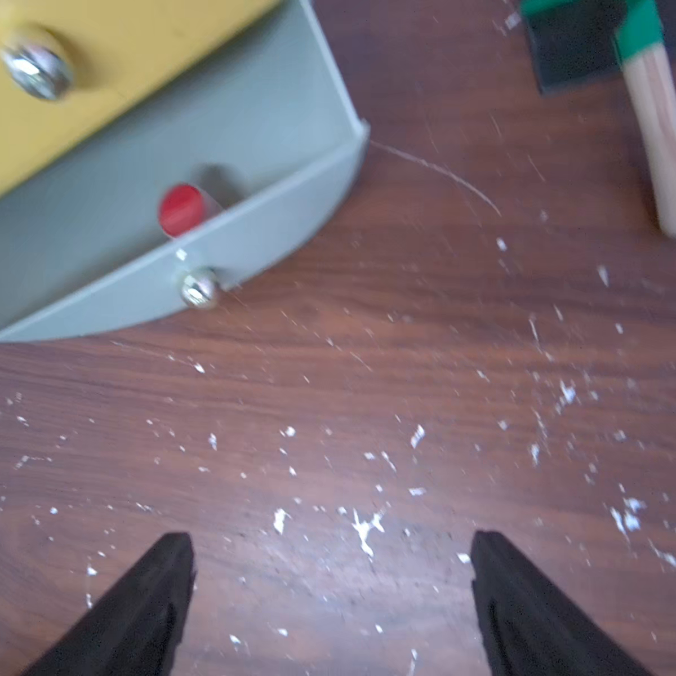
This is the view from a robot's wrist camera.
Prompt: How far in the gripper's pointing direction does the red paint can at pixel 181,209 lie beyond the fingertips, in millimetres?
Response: The forward distance from the fingertips along the gripper's pointing direction to the red paint can at pixel 181,209 is 171 millimetres.

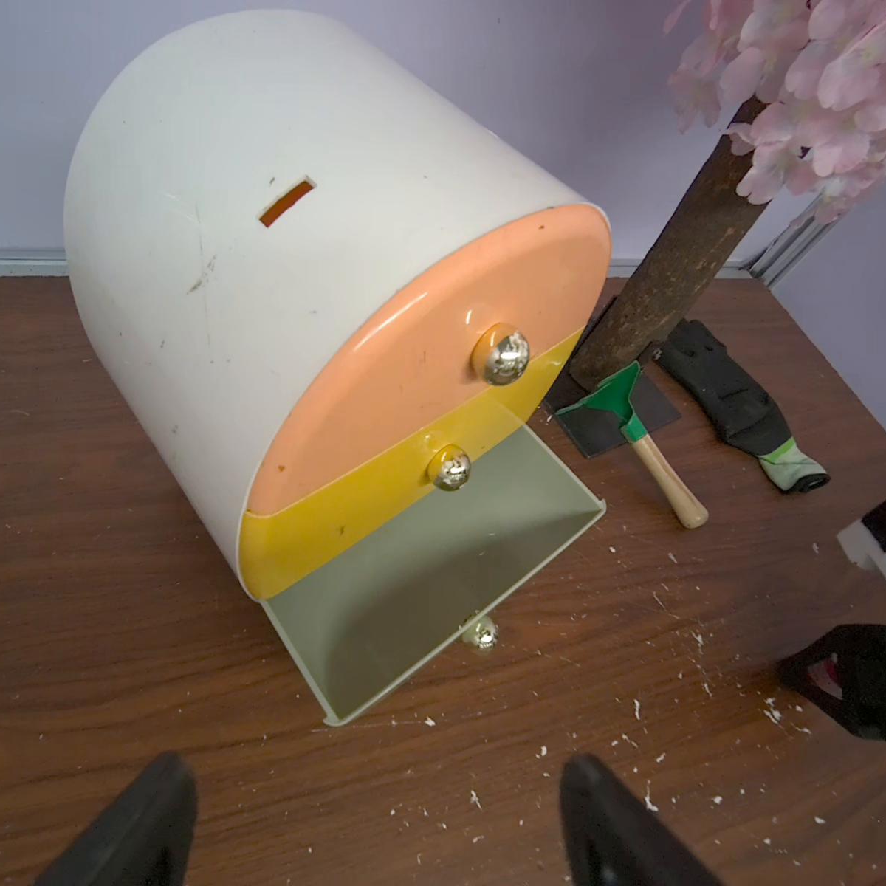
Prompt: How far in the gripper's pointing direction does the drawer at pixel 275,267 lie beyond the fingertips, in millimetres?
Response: The forward distance from the fingertips along the gripper's pointing direction to the drawer at pixel 275,267 is 119 millimetres.

